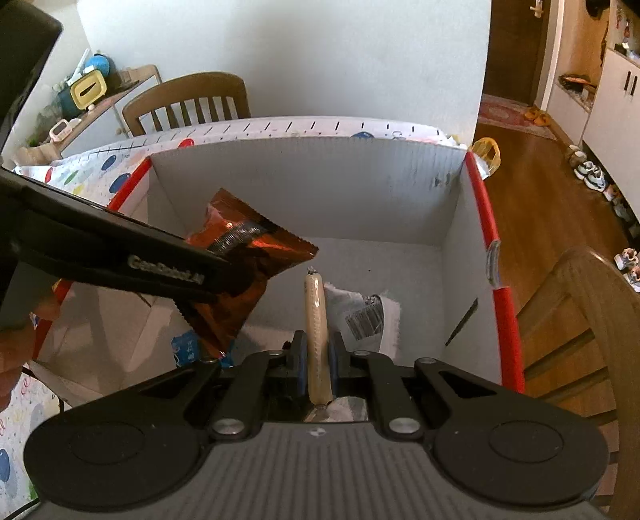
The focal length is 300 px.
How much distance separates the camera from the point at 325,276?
255 millimetres

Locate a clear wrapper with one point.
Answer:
(362, 316)

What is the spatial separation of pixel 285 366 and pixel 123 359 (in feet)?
0.676

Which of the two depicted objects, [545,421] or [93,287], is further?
[93,287]

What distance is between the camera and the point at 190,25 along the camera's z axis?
0.753 meters

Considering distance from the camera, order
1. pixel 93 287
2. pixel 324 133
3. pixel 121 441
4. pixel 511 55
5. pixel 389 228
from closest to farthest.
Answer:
pixel 121 441, pixel 93 287, pixel 389 228, pixel 324 133, pixel 511 55

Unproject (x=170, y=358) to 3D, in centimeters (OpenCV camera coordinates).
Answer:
(-12.3, 7.7, 22.3)

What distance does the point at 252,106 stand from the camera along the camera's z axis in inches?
41.31

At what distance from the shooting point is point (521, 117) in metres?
1.795

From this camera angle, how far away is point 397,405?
0.206ft

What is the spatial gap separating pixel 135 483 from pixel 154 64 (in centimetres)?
137.9

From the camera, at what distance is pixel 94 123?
687 mm

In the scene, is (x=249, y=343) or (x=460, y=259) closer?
(x=460, y=259)

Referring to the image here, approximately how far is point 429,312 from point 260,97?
1.095 m

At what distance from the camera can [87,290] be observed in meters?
0.175

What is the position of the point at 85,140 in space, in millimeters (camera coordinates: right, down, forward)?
(-731, -402, 668)

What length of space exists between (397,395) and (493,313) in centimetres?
8.1

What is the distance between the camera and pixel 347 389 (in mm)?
88
